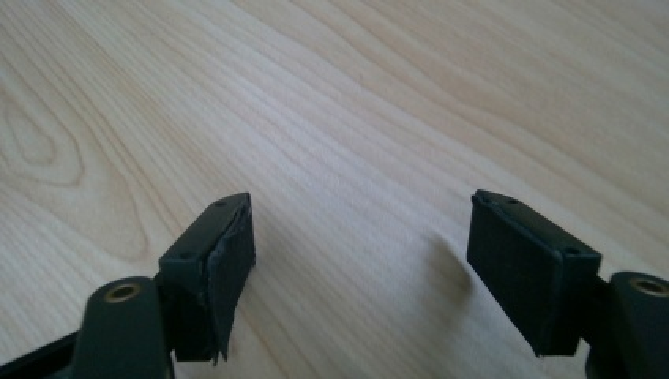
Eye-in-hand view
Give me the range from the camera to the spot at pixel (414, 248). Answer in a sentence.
From where the picture was taken, the spot at pixel (414, 248) is about 11 cm away.
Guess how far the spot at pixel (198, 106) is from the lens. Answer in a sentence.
Relative to the camera, the spot at pixel (198, 106) sits at a depth of 13 cm.
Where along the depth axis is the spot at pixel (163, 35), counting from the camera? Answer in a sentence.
Relative to the camera, the spot at pixel (163, 35) sits at a depth of 15 cm.
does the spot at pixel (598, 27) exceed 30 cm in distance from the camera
Nope.
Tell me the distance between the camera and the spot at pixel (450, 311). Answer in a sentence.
From the lens, the spot at pixel (450, 311) is about 10 cm away.
